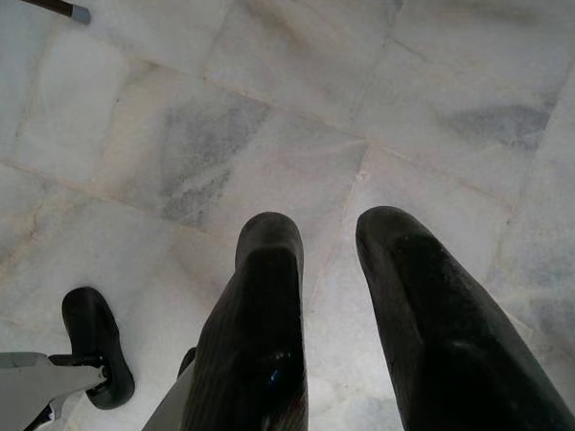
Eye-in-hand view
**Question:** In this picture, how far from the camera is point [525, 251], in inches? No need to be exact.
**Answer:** 27 in.

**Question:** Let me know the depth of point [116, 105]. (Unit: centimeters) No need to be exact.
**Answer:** 67 cm.

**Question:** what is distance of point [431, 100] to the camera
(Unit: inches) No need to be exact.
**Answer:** 27 in.

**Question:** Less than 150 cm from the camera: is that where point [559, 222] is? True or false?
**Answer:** True.

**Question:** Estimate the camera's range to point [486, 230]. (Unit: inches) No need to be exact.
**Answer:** 27 in.

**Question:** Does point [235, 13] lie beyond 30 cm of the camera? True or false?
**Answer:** True.

